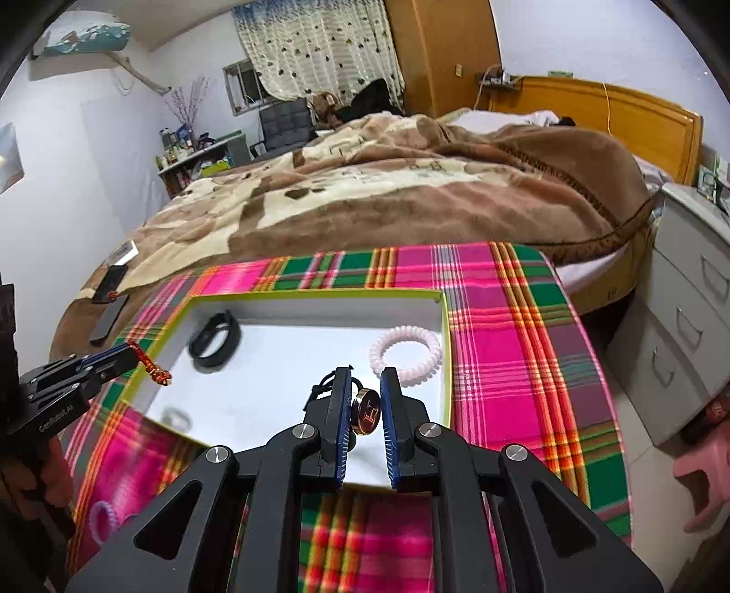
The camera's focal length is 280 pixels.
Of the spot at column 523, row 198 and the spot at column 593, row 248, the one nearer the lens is the spot at column 593, row 248.
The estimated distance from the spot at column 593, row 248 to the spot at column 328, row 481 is 610 millimetres.
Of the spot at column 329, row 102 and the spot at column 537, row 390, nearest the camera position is the spot at column 537, row 390.
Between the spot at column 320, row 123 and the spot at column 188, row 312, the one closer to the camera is the spot at column 188, row 312.
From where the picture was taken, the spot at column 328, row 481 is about 61 millimetres away.
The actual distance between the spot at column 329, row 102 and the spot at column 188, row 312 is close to 2321 millimetres.
